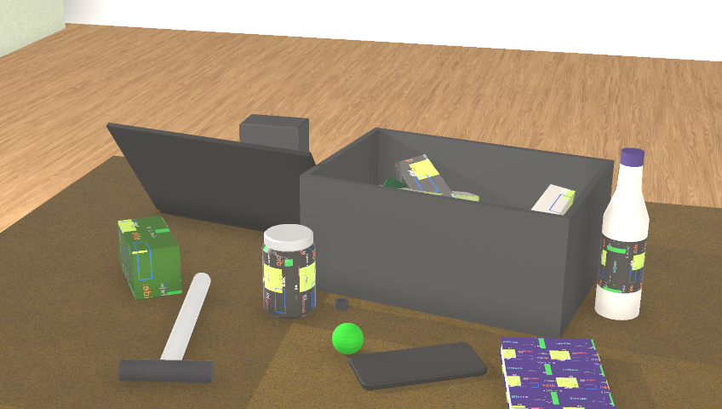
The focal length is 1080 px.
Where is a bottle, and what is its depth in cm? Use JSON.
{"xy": [623, 243], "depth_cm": 143.2}
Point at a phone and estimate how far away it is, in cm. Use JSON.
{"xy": [416, 365], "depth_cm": 133.1}
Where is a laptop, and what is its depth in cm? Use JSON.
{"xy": [215, 176], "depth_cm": 167.2}
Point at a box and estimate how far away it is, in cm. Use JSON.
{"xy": [149, 257], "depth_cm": 150.1}
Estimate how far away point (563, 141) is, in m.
4.39
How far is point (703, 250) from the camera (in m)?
1.70
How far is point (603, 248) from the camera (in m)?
1.46
